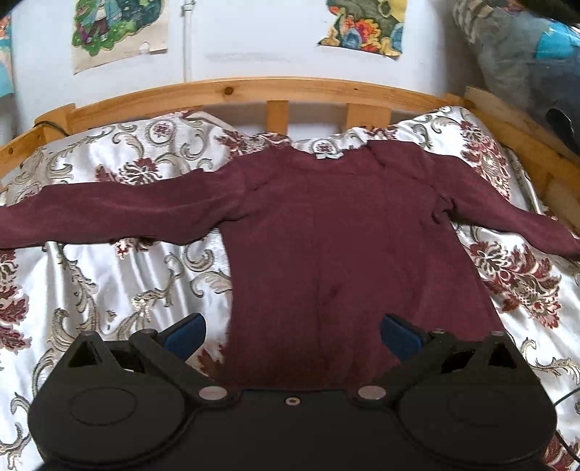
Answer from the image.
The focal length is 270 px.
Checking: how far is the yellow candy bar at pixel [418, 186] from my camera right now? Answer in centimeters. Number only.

No yellow candy bar in view.

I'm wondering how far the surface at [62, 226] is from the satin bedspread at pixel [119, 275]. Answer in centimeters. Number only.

11.6

